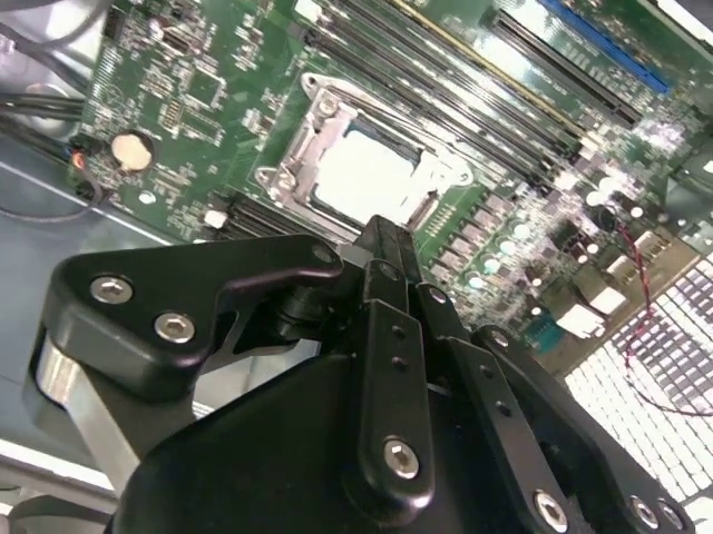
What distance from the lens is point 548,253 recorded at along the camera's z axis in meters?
0.266

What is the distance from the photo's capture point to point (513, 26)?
198 millimetres

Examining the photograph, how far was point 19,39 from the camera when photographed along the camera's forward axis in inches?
8.86

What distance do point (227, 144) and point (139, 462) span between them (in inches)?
7.98

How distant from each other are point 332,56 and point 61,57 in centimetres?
14.6

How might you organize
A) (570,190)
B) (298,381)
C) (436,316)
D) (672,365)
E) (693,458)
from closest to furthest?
(298,381) → (436,316) → (693,458) → (672,365) → (570,190)

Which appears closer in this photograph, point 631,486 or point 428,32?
point 631,486

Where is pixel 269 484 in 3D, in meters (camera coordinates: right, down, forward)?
(-0.011, 0.029, 0.058)

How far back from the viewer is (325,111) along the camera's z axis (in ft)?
0.723

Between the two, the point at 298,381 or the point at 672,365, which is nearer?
the point at 298,381

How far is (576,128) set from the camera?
8.04 inches

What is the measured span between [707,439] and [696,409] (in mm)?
13

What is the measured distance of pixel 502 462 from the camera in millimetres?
70

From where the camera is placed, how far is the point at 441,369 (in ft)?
0.327

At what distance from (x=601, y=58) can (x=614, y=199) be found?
7.8 centimetres

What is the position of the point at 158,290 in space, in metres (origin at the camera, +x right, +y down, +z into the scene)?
(-0.033, 0.004, 0.075)

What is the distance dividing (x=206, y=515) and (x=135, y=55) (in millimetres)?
229

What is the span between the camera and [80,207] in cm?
24.6

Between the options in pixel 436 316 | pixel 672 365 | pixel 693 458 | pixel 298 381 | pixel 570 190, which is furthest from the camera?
pixel 570 190

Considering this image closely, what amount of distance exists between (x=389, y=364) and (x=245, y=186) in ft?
0.629

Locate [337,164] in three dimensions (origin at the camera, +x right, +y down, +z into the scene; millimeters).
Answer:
(-9, -53, 233)

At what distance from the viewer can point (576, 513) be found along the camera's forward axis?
6.7 centimetres

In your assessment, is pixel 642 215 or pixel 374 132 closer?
pixel 374 132
